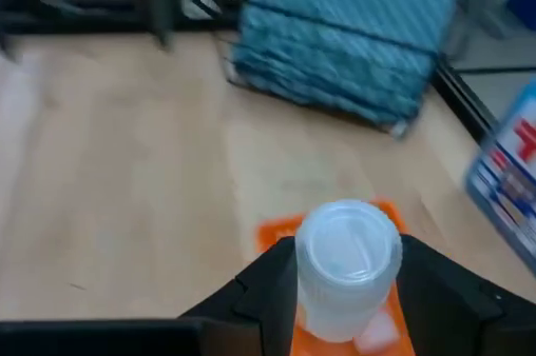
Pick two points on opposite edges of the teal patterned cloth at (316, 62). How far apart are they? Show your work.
Physical span ≈ 23.2 cm
Edge pixels: (233, 62), (433, 62)
Span in pixels = 433 - 233 = 200 px
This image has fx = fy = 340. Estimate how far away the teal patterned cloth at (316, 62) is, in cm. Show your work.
Distance from the camera = focal length · physical span / span in pixels = 340 · 23.2 / 200 = 39.4 cm
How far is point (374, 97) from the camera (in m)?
0.387
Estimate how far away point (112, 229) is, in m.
0.294
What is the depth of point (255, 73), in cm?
41.1
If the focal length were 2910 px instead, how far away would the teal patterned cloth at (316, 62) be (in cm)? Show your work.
Distance from the camera = focal length · physical span / span in pixels = 2910 · 23.2 / 200 = 337.6 cm
